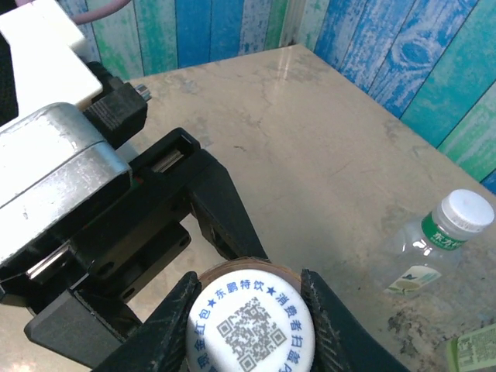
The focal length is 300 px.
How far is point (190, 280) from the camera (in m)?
0.09
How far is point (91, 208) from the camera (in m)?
0.08
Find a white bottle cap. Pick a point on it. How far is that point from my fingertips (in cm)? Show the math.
Where the fingertips would meet: at (252, 287), depth ~ 9.6 cm
White bottle cap: at (250, 325), depth ~ 7.1 cm
Ahead = object depth - fingertip depth = 7.1 - 9.6 = -2.5 cm
Right of the fingertips ~ -0.1 cm
Down from the fingertips ~ 0.0 cm
Straight-line distance = sqrt(ahead**2 + right**2 + down**2) = sqrt((-2.5)**2 + (-0.1)**2 + 0.0**2) = 2.5 cm
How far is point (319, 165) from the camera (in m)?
0.51
